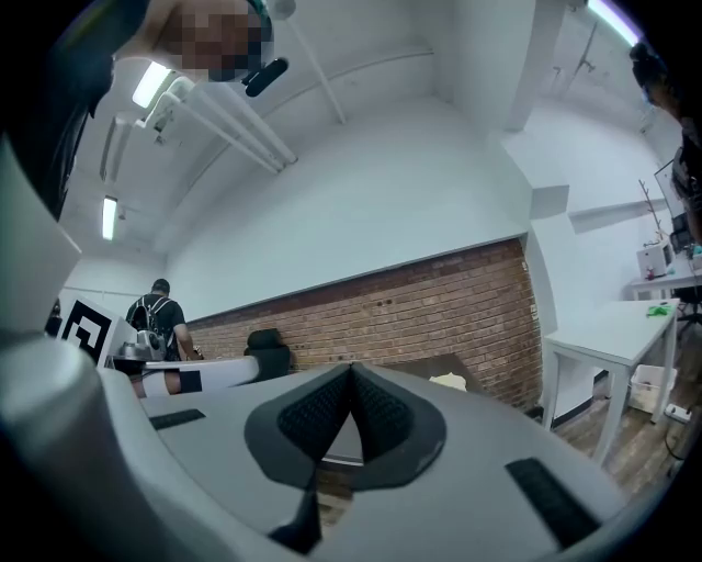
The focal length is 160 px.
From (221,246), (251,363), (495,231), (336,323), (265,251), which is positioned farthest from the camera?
(221,246)

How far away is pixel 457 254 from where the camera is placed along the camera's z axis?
100.6 cm

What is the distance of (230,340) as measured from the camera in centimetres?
163.6

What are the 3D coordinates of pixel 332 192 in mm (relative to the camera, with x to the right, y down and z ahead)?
(-153, -717, 1222)

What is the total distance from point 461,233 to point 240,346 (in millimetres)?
2251

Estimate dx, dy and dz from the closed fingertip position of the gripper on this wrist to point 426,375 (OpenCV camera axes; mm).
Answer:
(393, 433, 654)

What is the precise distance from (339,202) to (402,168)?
53.6cm

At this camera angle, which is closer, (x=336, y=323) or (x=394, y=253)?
(x=394, y=253)

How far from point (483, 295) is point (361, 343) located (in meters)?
0.896

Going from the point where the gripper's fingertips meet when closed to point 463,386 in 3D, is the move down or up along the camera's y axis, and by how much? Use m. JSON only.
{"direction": "down", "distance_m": 0.361}

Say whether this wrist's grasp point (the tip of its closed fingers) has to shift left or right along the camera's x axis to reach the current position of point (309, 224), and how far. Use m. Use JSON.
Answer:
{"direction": "left", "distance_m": 0.329}

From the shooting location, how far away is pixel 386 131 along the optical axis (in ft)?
3.708

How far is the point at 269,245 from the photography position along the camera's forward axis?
138.1cm

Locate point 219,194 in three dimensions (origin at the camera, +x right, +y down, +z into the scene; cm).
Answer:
(-190.1, -126.5, 185.1)

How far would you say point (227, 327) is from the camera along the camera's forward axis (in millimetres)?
1678

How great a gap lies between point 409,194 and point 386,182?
19.9cm

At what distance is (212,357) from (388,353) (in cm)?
233.9

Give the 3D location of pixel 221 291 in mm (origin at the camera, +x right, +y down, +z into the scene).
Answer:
(-1470, 97, 1581)

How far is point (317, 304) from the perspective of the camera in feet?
4.278

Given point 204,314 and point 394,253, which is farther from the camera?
point 204,314

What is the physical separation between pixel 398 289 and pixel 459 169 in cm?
97.2

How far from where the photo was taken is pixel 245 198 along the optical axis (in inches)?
63.67

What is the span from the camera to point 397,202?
41.23 inches

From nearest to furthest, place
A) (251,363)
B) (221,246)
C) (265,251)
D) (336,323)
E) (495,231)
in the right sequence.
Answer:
(251,363) < (495,231) < (336,323) < (265,251) < (221,246)

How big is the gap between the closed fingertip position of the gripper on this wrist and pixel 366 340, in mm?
1106

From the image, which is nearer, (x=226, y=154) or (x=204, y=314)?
(x=226, y=154)

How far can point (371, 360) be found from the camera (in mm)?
1118
